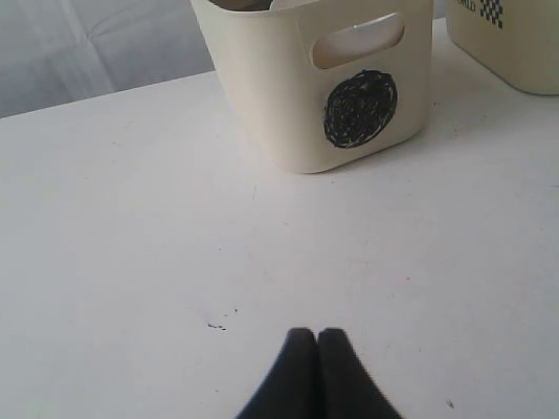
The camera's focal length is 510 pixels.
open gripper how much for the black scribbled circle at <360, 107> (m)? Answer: 0.069 metres
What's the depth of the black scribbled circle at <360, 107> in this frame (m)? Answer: 0.430 metres
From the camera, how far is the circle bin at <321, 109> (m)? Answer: 0.417 metres
